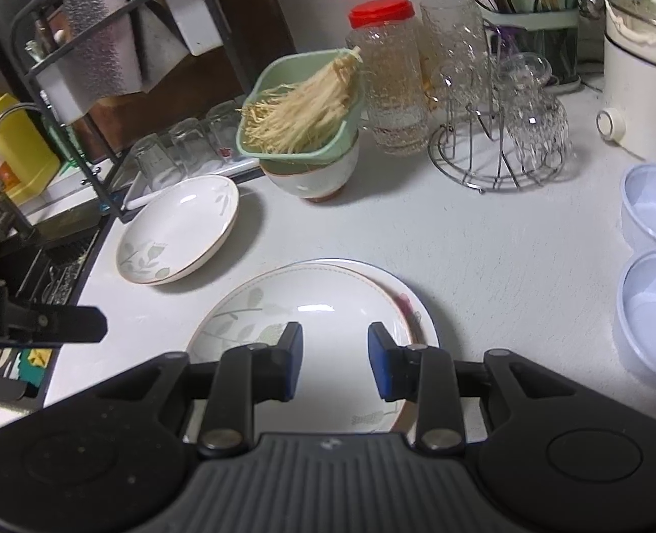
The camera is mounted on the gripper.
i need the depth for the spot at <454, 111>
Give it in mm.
403 mm.

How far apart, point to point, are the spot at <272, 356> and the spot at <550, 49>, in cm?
54.7 cm.

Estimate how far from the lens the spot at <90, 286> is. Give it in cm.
46.0 cm.

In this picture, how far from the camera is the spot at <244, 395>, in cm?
7.2 cm.

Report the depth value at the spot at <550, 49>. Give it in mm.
394 mm.

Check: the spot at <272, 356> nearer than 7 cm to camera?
No.

